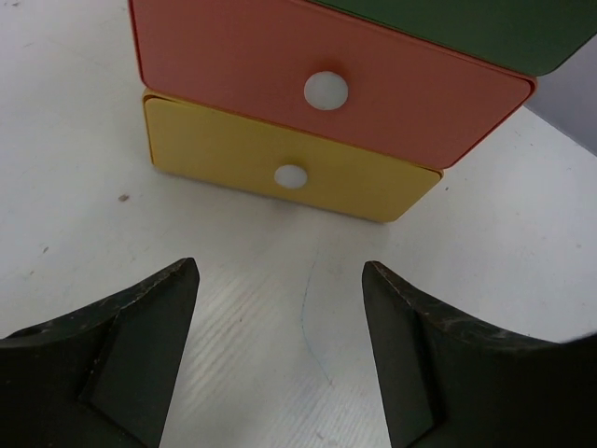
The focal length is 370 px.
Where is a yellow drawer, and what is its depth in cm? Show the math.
Position in the image: (200, 142)
Edges: (149, 129), (416, 201)
Apparent size = sqrt((416 - 149)**2 + (201 - 129)**2) = 277 px
Real size ~ 18.1 cm
Distance from the camera = focal length * real size / apparent size = 370 * 18.1 / 277 = 24.2 cm
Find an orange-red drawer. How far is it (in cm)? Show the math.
Position in the image: (423, 102)
Edges: (133, 19), (500, 121)
Apparent size = sqrt((500 - 133)**2 + (121 - 19)**2) = 381 px
Real size ~ 18.1 cm
Distance from the camera = focal length * real size / apparent size = 370 * 18.1 / 381 = 17.6 cm
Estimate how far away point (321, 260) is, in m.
0.263
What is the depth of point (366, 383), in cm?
23.2
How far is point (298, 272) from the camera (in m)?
0.254
